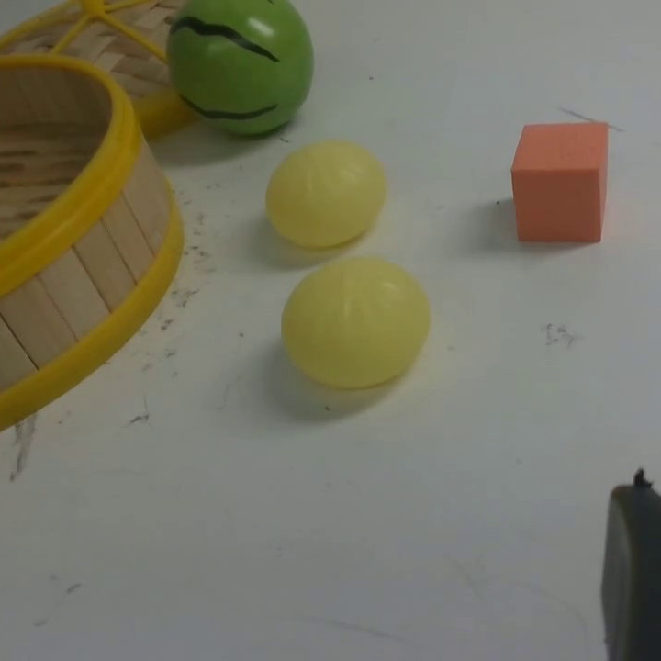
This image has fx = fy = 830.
1. If this image were projected onto a see-through screen, is the steamer basket @ [18, 253] on the left or right for viewers behind the screen?
right
2. Scanning sideways across the image, starting from which edge, right or left, would the orange cube @ [561, 157] turn up later?
left
